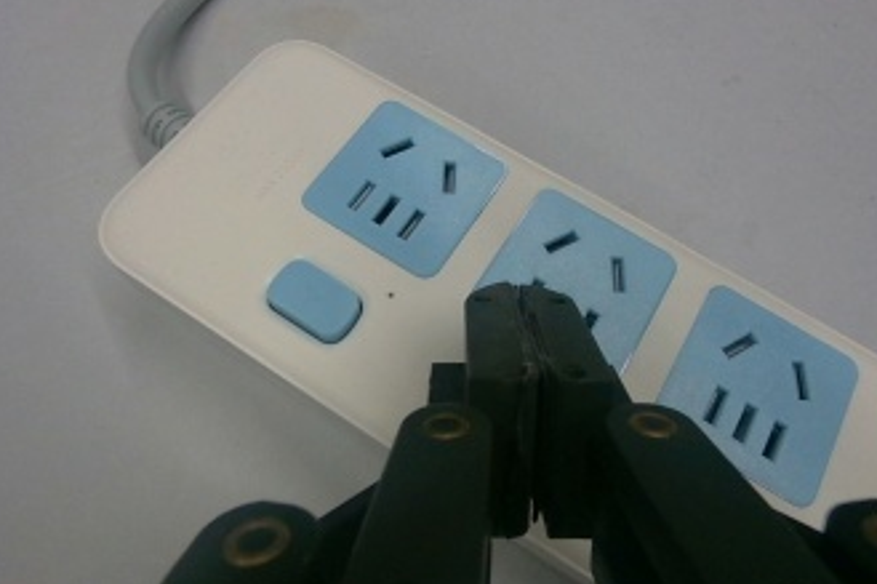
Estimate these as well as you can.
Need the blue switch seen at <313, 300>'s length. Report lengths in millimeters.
approx. 18 mm
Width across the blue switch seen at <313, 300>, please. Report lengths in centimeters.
approx. 1.2 cm
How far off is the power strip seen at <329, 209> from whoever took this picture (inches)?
approx. 4.8 in
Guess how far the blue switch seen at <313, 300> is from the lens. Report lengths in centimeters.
approx. 11.4 cm
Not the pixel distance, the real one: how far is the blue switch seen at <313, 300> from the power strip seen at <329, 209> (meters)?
approx. 0.021 m
